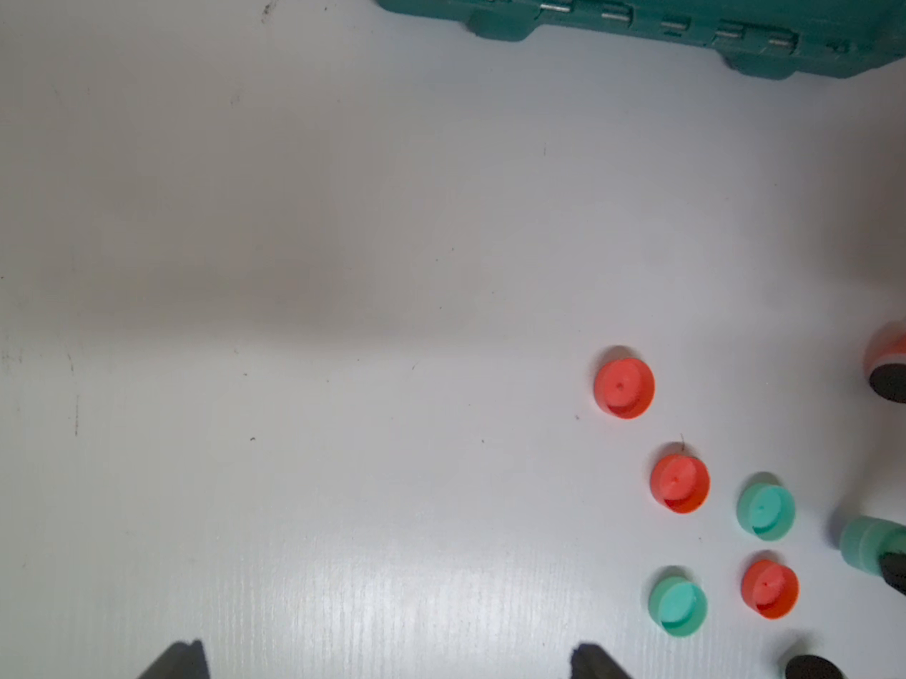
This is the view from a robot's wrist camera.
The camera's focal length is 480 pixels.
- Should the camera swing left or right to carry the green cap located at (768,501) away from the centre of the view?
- left
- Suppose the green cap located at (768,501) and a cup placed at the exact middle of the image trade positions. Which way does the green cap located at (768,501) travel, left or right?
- left
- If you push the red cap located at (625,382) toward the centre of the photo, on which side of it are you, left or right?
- right
